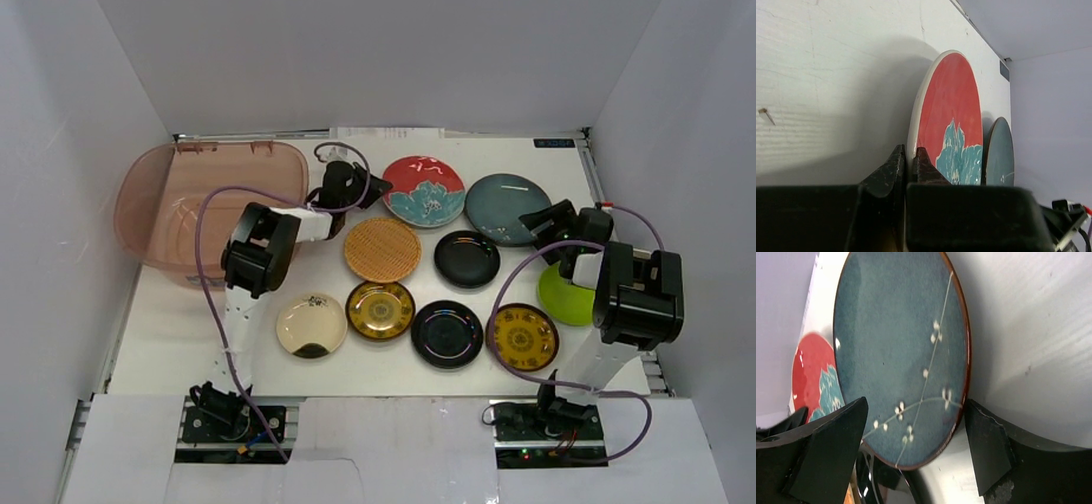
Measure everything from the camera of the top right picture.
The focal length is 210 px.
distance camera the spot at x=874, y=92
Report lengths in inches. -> approximately 6.3 in
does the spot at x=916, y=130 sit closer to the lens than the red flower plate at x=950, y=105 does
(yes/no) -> yes
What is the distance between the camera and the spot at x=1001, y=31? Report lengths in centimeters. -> approximately 45.9 cm
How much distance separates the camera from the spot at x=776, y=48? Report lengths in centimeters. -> approximately 10.4 cm
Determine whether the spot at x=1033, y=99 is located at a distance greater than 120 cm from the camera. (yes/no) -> no
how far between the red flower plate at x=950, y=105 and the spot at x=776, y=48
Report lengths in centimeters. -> approximately 15.7 cm
